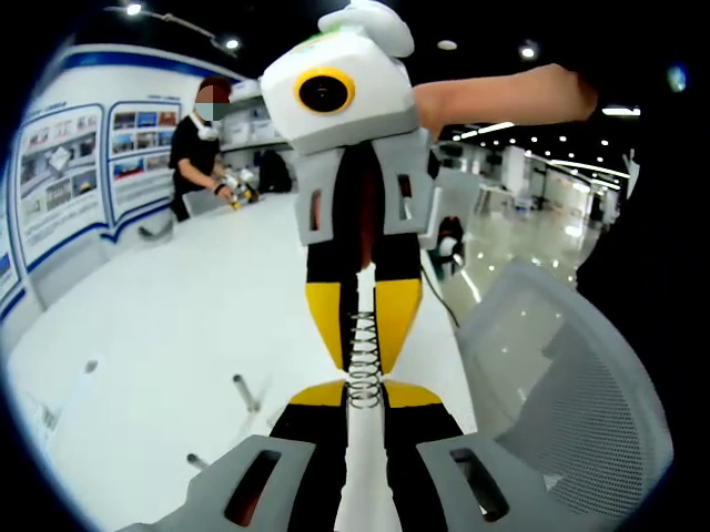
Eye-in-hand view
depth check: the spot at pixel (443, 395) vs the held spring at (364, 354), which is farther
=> the spot at pixel (443, 395)
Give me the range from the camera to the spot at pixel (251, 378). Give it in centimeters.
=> 25.2 centimeters
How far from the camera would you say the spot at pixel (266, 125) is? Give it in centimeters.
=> 197.8 centimeters
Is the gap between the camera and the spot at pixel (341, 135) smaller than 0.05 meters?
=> no
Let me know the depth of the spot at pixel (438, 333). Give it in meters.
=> 0.344 meters
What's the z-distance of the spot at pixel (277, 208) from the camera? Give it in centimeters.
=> 112.7 centimeters
